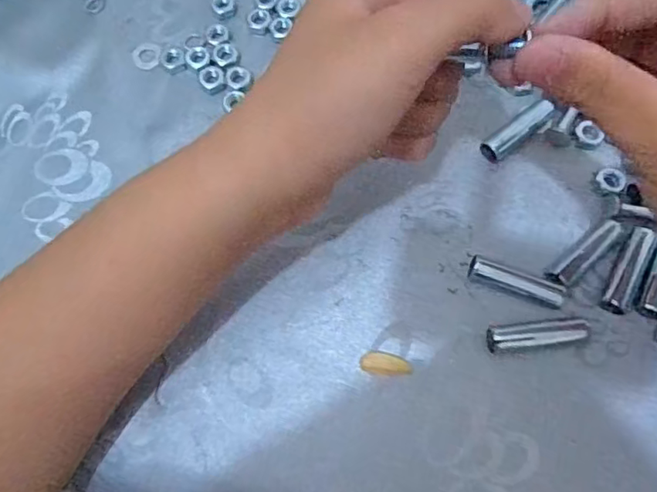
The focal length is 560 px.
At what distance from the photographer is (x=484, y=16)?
15.9 centimetres

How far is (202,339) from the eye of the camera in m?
0.241

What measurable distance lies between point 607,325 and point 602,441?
0.154ft

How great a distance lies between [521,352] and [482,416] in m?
0.032

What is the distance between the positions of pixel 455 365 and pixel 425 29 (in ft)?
0.477

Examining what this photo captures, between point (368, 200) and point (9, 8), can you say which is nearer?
point (368, 200)

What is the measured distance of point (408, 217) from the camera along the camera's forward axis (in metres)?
0.261

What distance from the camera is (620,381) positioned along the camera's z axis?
0.794ft

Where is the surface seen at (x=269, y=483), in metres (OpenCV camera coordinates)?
(-0.023, 0.092, 0.226)

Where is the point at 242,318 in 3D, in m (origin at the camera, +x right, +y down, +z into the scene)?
(-0.038, 0.031, 0.245)

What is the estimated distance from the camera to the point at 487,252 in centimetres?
25.7

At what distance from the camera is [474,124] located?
27.3 cm

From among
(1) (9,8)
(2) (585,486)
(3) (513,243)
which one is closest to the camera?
(2) (585,486)

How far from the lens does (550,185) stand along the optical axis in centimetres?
26.6

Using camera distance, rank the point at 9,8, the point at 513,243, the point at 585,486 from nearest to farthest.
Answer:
the point at 585,486 < the point at 513,243 < the point at 9,8

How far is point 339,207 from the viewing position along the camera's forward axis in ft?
0.858

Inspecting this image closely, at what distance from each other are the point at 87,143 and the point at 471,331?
20.2 centimetres

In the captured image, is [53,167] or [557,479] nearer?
[557,479]

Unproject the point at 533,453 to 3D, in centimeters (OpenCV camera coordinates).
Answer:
(8.1, 8.1, 23.3)

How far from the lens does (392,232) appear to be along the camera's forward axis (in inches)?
10.20

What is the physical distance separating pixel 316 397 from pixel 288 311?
0.038 m

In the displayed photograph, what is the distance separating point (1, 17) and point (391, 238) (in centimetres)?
24.3
